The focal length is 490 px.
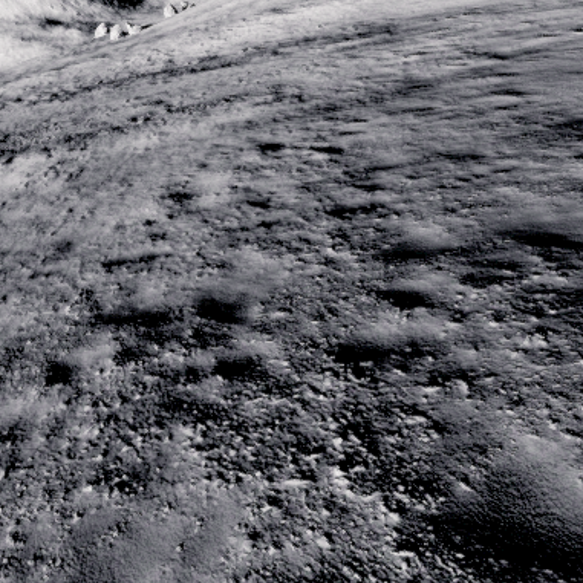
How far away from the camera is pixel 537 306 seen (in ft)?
14.7

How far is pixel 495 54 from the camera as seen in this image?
1615cm

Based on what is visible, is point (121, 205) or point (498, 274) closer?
point (498, 274)

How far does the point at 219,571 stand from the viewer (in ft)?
10.0

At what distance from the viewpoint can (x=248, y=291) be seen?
6.61 metres

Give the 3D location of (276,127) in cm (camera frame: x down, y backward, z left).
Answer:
(-495, -1492, 41)

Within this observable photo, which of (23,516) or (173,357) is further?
(173,357)

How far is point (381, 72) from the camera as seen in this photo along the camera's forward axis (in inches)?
711

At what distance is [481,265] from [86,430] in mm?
4489

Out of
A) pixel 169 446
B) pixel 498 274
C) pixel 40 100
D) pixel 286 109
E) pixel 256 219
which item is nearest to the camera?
pixel 169 446

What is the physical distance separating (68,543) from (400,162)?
8.46m

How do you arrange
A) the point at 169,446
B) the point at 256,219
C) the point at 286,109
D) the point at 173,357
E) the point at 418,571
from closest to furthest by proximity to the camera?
the point at 418,571 → the point at 169,446 → the point at 173,357 → the point at 256,219 → the point at 286,109

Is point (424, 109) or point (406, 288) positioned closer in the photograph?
point (406, 288)

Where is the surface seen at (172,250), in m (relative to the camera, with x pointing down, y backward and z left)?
(-0.73, -8.80, 2.05)

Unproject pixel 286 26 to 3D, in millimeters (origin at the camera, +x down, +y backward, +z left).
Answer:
(-21456, -39983, 222)

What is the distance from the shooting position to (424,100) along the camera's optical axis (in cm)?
1342

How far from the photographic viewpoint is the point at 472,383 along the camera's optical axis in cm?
384

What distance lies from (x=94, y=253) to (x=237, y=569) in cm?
792

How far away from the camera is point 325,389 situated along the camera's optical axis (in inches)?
170

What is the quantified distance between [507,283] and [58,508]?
458 cm

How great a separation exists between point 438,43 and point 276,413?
2079cm

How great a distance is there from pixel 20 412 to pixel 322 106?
13264 millimetres

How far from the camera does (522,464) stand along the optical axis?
9.99ft
